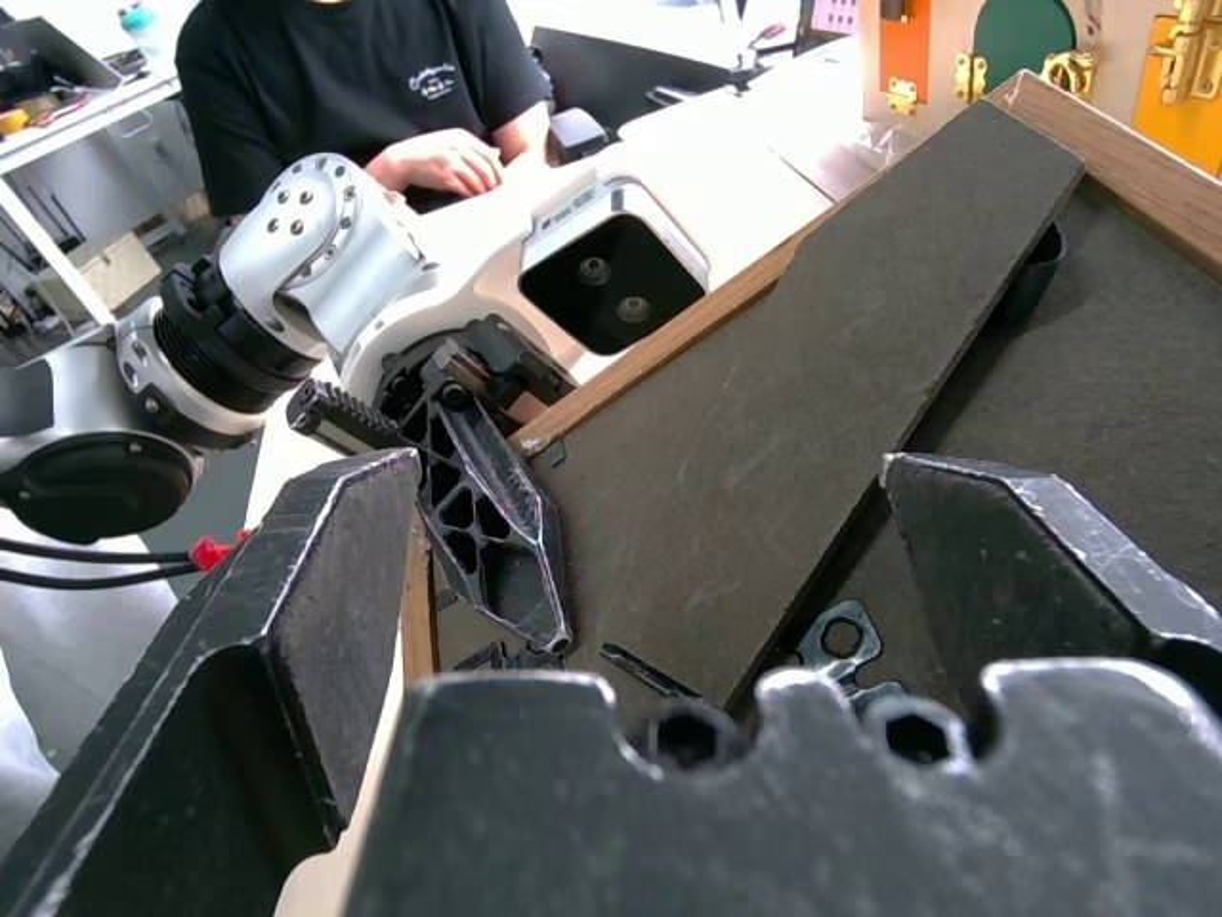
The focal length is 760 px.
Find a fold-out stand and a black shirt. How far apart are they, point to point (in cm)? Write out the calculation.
Fold-out stand: at (821, 384), depth ≈ 14.6 cm
Black shirt: at (363, 79), depth ≈ 94.4 cm
Offset in the image plane ≈ 57.6 cm
Depth offset = 94.4 − 14.6 = 79.8 cm
Straight-line distance = √(offset in the image plane² + depth offset²) = √(57.6² + 79.8²) = 98.4 cm
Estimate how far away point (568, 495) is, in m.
0.176
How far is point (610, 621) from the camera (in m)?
0.147
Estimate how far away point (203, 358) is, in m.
0.269
